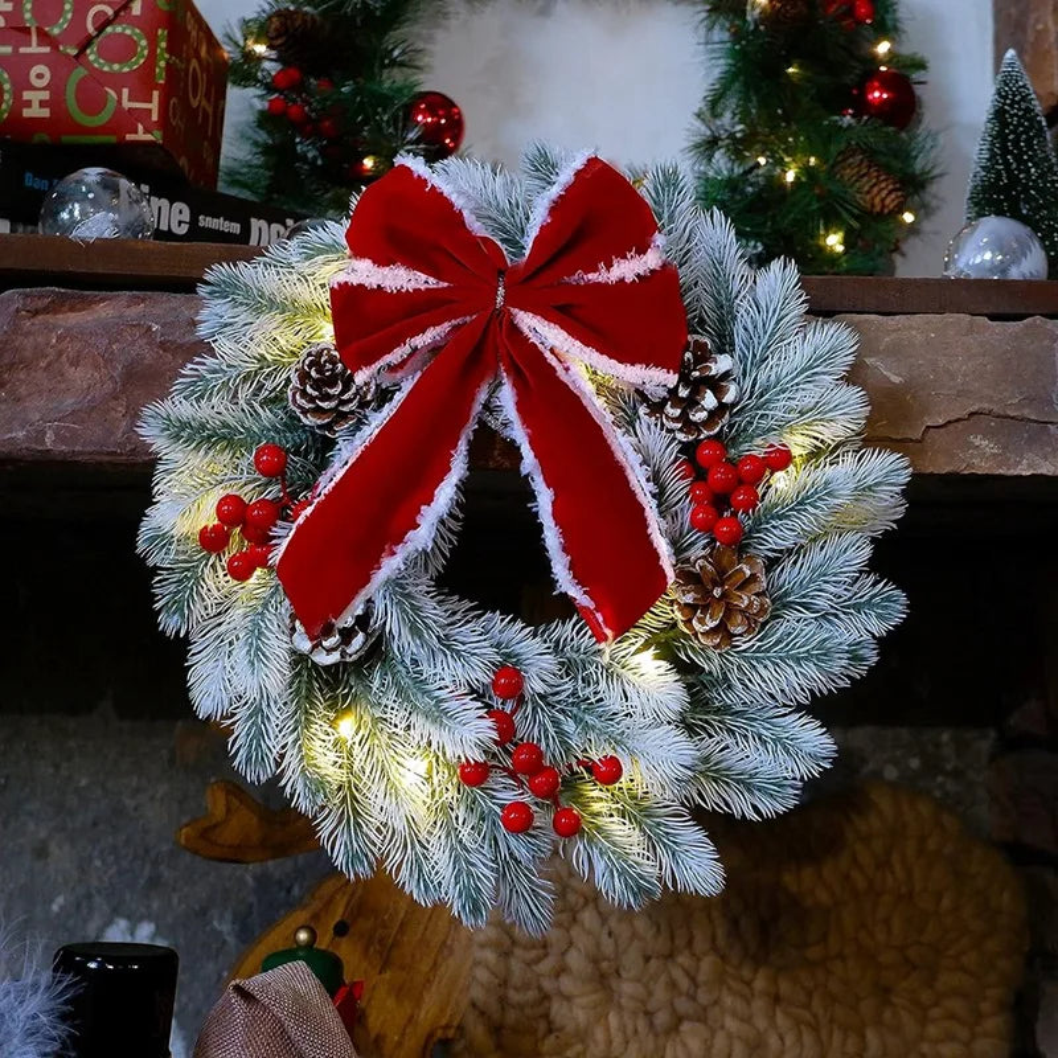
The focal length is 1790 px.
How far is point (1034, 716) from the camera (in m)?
1.223
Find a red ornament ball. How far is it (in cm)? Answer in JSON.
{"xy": [437, 122], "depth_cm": 118.9}
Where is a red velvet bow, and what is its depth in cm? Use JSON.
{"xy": [456, 364], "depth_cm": 90.5}
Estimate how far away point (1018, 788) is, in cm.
123.8
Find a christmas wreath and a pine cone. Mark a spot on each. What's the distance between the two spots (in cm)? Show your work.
Christmas wreath: pixel (595, 434), depth: about 90.3 cm
Pine cone: pixel (697, 394), depth: about 91.6 cm
Difference across the image: about 5.7 cm
Depth difference = 91.6 - 90.3 = 1.3 cm
Total distance = sqrt(difference across the image^2 + depth difference^2) = sqrt(5.7^2 + 1.3^2) = 5.8 cm
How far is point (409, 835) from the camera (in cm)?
90.9
